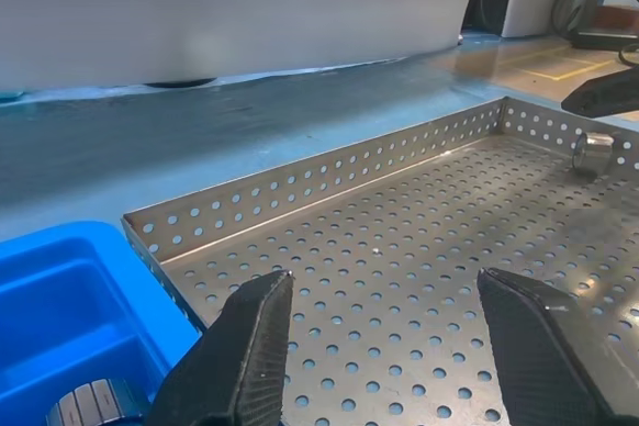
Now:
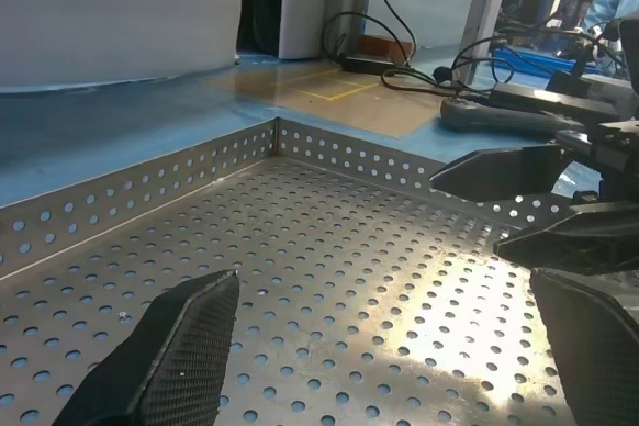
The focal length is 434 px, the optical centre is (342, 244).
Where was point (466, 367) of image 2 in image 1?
out of view
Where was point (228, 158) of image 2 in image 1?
[456, 134]
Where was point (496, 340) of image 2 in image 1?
out of view
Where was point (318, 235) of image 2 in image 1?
[540, 210]
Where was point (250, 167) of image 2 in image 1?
[474, 143]
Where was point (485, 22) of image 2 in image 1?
out of view
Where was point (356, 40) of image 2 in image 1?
[592, 12]
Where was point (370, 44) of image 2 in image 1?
[610, 16]
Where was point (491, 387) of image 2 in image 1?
out of view
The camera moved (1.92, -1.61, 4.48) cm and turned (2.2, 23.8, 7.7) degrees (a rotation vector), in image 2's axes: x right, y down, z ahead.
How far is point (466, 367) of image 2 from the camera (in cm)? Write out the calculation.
Same point in image 1: out of view, so can't triangulate
Depth by eye ~ 21.8 cm
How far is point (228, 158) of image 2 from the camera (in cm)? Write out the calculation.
Same point in image 1: (456, 134)
Lens distortion: small
Without the rotation = (456, 134) rotated by (-2.2, -23.8, -7.7) degrees = (259, 151)
Shift in x = 259 - 228 = 31 px
Pixels from centre = 259 - 342 = -83 px
Depth = (focal length * move right - pixels from centre * move ahead) / shift = (434 * 1.92 - (-83) * 4.48) / 31 = (833.28 - (-371.84)) / 31 = 1205.12 / 31 = 38.9 cm
